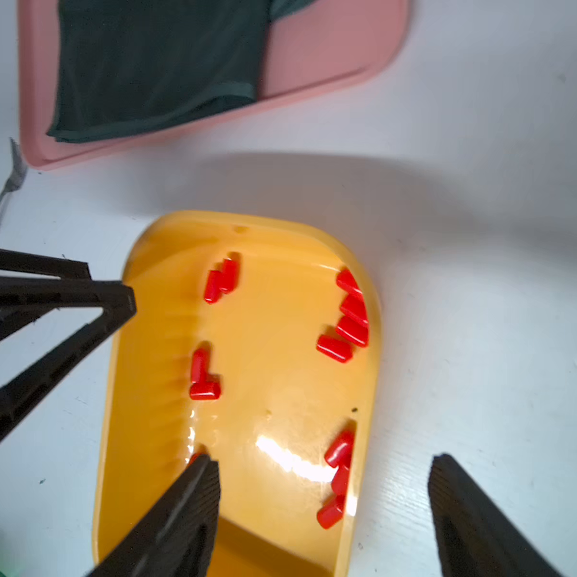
(1) Approach-axis distance from fingertips to the fork at (10,185), please. [centimeters]
Solution: 28.6
(2) Would the gripper have to move left or right to meet the fork at (10,185)?
Solution: left
